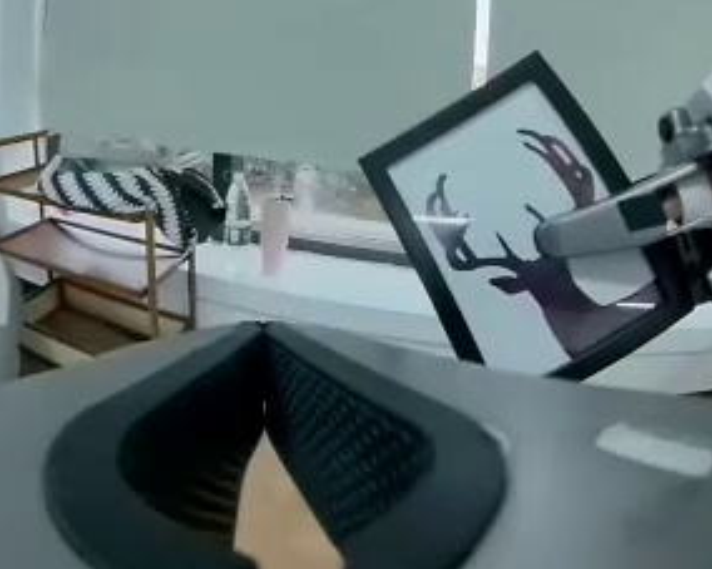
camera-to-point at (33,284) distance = 1.354 metres
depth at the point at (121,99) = 1.127 metres
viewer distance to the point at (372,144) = 1.154 metres
